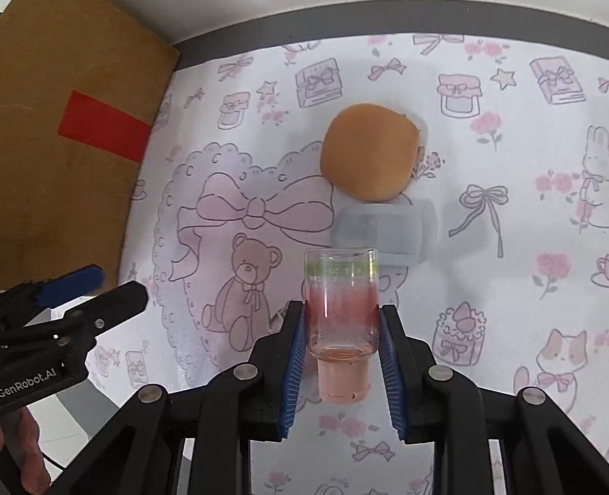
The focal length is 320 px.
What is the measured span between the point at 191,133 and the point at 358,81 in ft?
0.512

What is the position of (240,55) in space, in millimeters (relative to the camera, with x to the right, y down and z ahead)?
(-65, -178, 254)

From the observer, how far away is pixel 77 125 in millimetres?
210

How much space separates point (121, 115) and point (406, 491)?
1.282ft

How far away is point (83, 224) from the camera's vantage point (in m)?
0.242

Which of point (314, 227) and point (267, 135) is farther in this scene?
point (267, 135)

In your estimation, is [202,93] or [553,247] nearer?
[553,247]

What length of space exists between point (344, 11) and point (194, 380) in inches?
13.19

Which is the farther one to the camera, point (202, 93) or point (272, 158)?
point (202, 93)

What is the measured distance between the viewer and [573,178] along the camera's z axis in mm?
137

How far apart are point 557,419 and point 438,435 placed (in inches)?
1.17

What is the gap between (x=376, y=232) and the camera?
18.5cm

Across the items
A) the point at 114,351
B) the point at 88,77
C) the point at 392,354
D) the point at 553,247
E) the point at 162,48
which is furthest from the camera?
the point at 114,351

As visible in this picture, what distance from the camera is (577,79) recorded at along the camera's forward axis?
13.4 centimetres

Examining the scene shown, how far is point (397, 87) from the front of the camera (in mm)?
190

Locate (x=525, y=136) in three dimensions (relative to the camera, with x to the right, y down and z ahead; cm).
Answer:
(13.5, -6.8, 15.2)

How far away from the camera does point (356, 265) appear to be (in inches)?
4.10

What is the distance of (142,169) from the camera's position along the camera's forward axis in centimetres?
29.1

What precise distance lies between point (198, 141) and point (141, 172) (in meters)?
0.084

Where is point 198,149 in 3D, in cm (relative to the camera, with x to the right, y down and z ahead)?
(-9.4, -8.4, 25.7)

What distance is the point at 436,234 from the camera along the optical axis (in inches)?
6.76

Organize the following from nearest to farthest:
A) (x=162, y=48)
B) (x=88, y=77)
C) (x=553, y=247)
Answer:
(x=553, y=247) → (x=88, y=77) → (x=162, y=48)

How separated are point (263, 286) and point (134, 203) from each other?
18.0 centimetres
